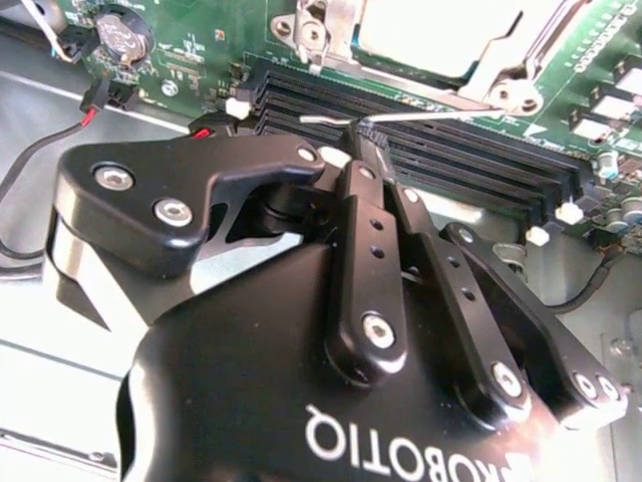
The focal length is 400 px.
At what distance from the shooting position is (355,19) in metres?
0.125

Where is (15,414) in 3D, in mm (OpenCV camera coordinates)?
(-99, 57, 128)

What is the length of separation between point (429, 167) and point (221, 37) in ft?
0.325

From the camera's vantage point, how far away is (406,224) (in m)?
0.118

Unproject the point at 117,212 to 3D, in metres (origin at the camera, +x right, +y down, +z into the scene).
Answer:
(-0.038, -0.005, 0.075)

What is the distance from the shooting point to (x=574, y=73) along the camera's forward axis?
12.7cm

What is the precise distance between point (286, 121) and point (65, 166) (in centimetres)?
10.5

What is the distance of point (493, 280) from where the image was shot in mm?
114

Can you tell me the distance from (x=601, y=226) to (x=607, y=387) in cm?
11.7

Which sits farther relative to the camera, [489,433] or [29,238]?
[29,238]

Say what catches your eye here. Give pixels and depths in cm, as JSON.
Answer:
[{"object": "thin locking lever", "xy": [401, 117], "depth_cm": 15.4}]

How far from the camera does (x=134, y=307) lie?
7.2 centimetres

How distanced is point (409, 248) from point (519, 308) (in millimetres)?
34

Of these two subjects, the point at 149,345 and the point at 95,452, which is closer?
the point at 149,345

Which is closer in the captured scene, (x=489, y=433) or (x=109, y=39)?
(x=489, y=433)

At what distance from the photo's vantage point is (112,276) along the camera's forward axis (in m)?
0.076

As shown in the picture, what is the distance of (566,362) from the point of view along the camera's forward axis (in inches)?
3.78

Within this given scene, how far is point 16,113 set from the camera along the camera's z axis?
181 mm
